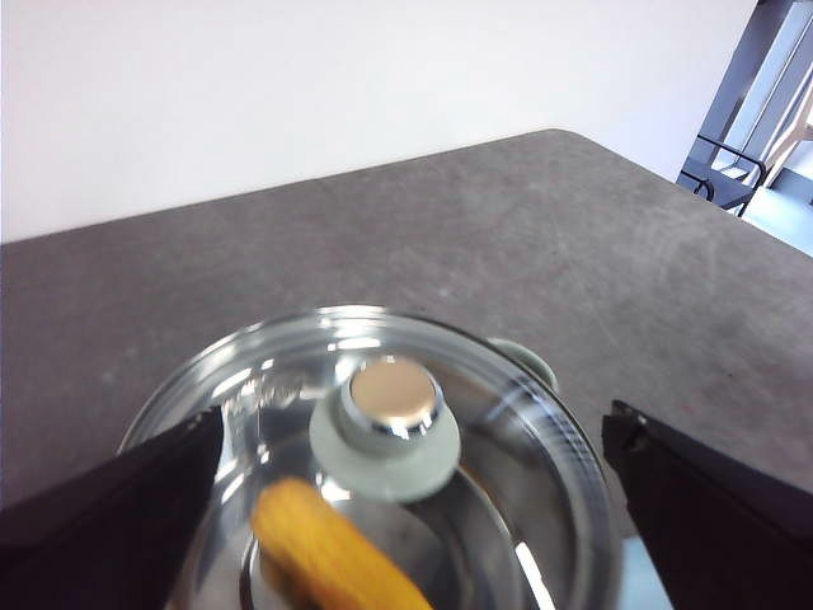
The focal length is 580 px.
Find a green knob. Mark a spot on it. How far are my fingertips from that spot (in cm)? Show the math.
Where the fingertips would meet: at (415, 422), depth: about 13.3 cm
Green knob: at (384, 412), depth: about 25.1 cm
Forward = object depth - fingertip depth = 25.1 - 13.3 = 11.8 cm
Right of the fingertips: about -1.4 cm
Down from the fingertips: about 2.0 cm
Distance = sqrt(forward^2 + right^2 + down^2) = sqrt(11.8^2 + (-1.4)^2 + 2.0^2) = 12.0 cm
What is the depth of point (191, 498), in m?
0.113
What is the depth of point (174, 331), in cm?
53.8
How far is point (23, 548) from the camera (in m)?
0.073
